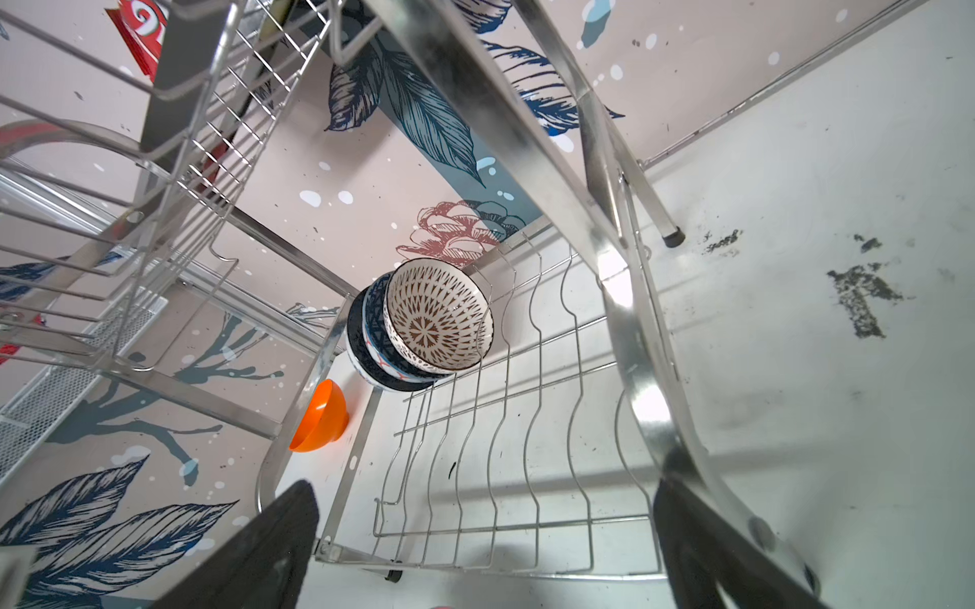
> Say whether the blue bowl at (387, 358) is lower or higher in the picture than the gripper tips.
Higher.
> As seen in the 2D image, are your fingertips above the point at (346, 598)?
Yes.
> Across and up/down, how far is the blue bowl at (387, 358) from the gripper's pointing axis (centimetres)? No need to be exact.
Left 8 centimetres; down 9 centimetres.
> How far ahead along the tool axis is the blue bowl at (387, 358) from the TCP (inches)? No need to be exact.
About 7 inches.
